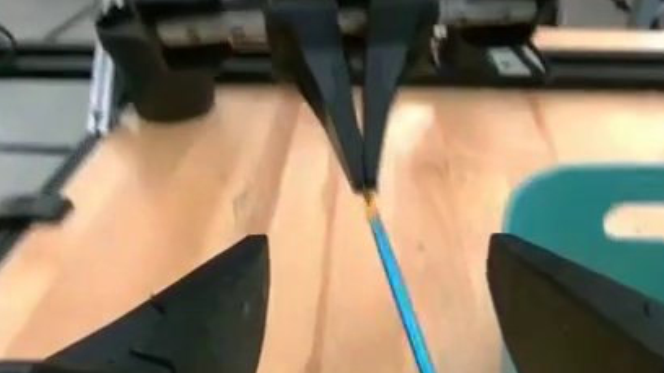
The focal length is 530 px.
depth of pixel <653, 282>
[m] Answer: about 0.276 m
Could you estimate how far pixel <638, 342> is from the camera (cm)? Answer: about 6.4 cm
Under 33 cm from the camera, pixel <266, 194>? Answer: no
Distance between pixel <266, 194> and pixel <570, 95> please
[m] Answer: about 0.348 m
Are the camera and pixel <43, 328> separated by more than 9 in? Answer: yes
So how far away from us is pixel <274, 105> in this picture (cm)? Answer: about 55.3 cm
